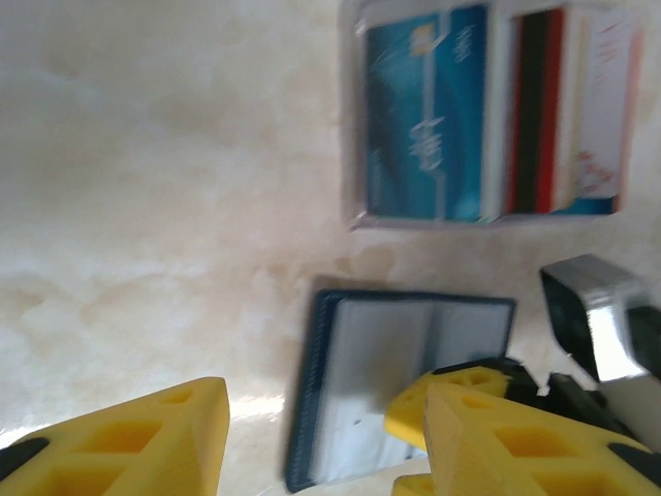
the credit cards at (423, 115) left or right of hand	right
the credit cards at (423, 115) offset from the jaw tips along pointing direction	0.116 metres
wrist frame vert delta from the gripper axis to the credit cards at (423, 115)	up: 0.048 metres
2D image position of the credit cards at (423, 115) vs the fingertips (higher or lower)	higher
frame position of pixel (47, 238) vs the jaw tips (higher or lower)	higher
